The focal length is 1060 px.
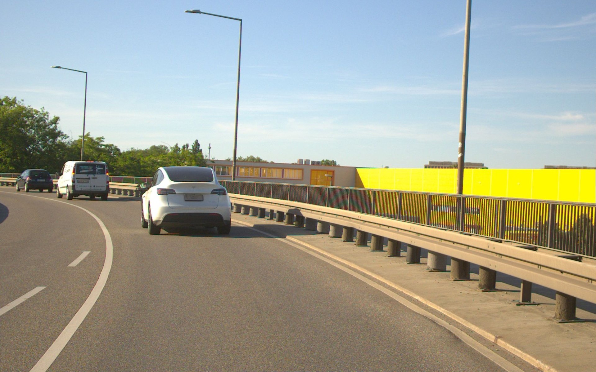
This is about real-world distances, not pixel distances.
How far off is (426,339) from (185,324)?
240cm

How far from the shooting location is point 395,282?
1434 centimetres

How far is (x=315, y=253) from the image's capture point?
1951 cm

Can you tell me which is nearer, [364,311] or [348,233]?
[364,311]

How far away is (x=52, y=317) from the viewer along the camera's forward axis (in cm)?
1083

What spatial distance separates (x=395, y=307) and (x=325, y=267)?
497 centimetres

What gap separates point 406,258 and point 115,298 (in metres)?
6.34

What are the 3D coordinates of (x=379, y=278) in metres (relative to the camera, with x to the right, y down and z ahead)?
(1.19, 1.36, 15.07)

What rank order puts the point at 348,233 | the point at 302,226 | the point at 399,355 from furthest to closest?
the point at 302,226 → the point at 348,233 → the point at 399,355

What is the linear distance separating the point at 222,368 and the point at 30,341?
2.15 meters

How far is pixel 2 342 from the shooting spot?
30.3 ft

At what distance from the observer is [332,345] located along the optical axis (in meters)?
9.25

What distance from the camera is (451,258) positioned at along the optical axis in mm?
15168

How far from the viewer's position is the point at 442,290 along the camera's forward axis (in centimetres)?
1289

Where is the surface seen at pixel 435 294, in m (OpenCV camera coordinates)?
(1.65, 1.32, 12.57)

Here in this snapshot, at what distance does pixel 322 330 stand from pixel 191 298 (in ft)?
9.52

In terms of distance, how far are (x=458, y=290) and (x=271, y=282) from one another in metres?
2.76

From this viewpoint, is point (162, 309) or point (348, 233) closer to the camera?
point (162, 309)

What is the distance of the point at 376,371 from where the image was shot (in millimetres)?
8054

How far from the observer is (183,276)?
49.7ft

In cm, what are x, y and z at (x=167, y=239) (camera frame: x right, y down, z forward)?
(-278, 122, 2304)

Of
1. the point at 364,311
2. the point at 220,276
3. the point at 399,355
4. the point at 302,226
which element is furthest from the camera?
the point at 302,226

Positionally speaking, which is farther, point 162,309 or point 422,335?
point 162,309
